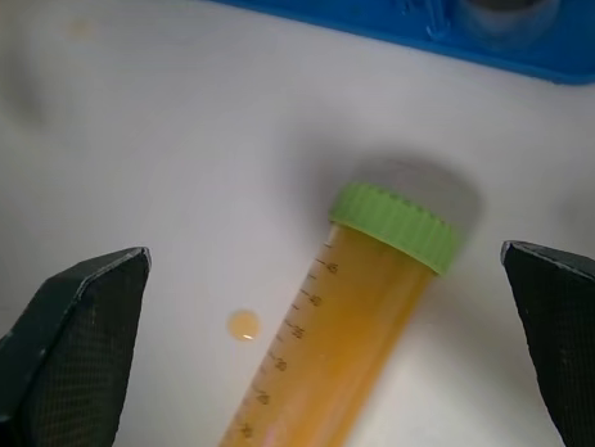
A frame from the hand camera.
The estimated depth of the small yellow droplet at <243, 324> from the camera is 6.7 inches.
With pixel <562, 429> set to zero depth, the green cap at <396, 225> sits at 2.0 inches.
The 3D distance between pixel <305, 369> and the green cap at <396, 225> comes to 1.8 inches.
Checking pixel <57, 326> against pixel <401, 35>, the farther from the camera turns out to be pixel <401, 35>.
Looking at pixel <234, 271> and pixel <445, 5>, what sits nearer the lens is pixel <445, 5>.
